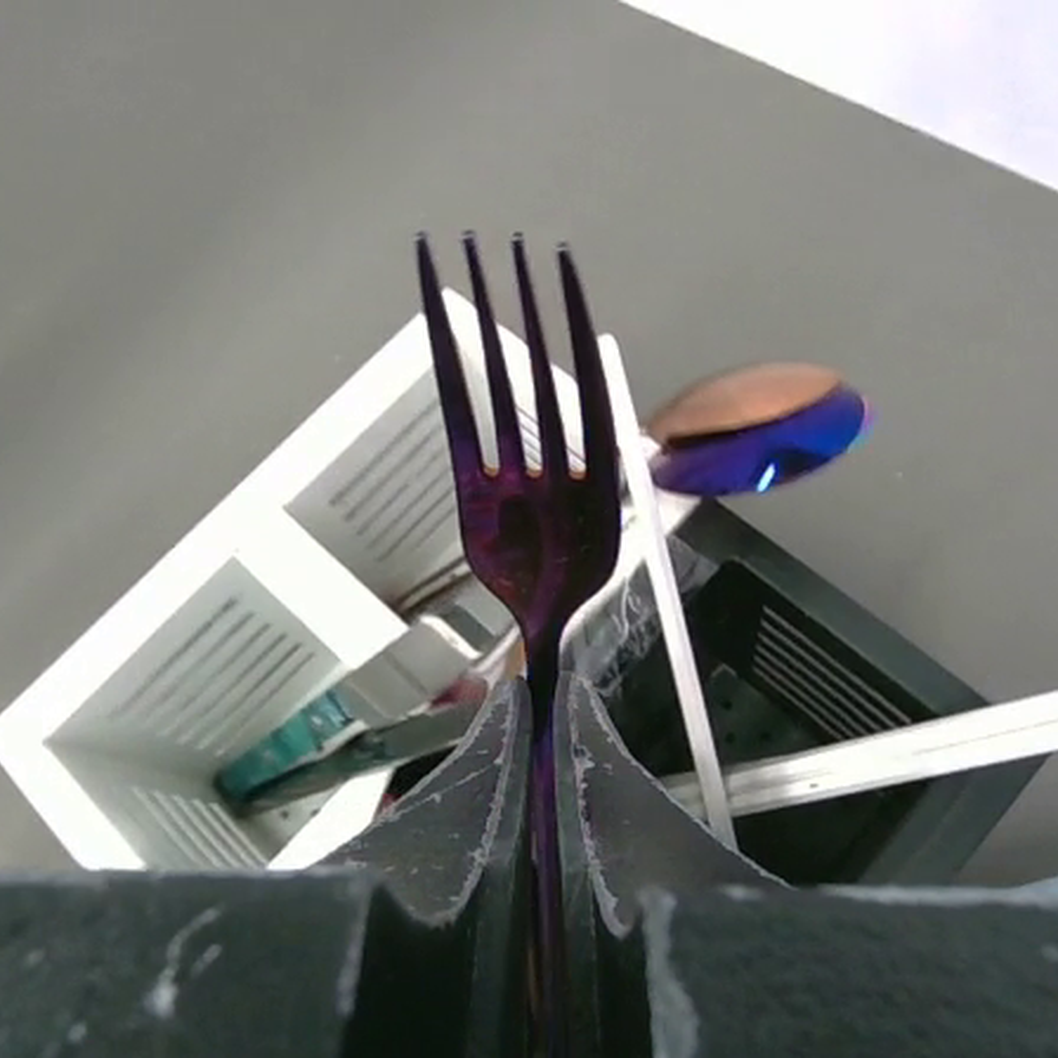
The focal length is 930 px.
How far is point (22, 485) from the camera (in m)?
0.443
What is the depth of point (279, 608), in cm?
28.6
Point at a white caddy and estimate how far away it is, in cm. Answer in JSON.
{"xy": [220, 683], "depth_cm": 29.1}
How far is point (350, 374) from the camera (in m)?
0.440
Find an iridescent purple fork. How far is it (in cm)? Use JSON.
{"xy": [518, 449], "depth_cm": 13.2}
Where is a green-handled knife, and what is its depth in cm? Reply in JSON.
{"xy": [298, 761], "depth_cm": 28.4}
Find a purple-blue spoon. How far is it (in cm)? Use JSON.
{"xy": [761, 423], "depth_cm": 20.8}
